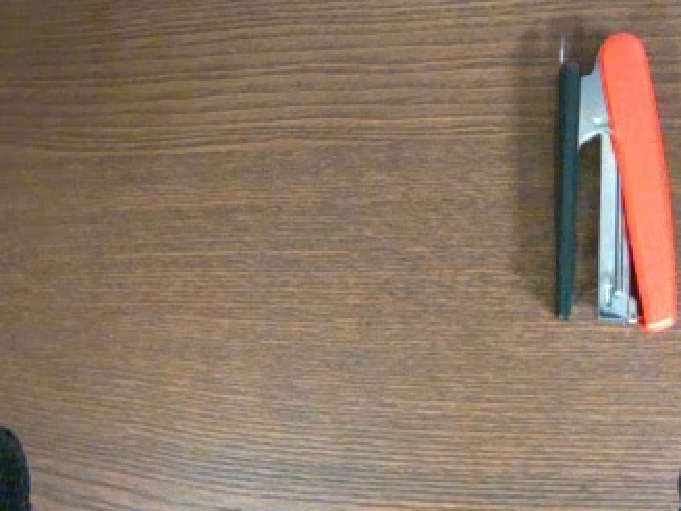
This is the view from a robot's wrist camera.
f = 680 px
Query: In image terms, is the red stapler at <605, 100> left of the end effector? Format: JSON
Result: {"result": false}
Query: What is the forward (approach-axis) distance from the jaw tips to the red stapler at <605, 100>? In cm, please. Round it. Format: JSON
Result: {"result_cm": 16}
